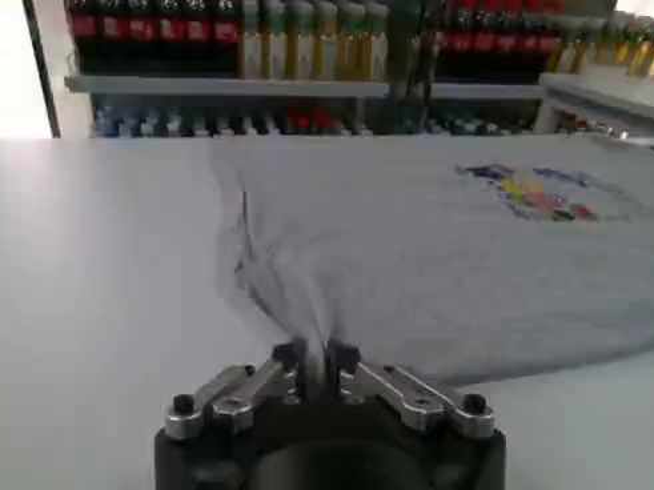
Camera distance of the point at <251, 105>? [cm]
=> 124 cm
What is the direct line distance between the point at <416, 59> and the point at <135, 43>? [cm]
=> 73 cm
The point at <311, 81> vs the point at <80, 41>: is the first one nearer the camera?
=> no
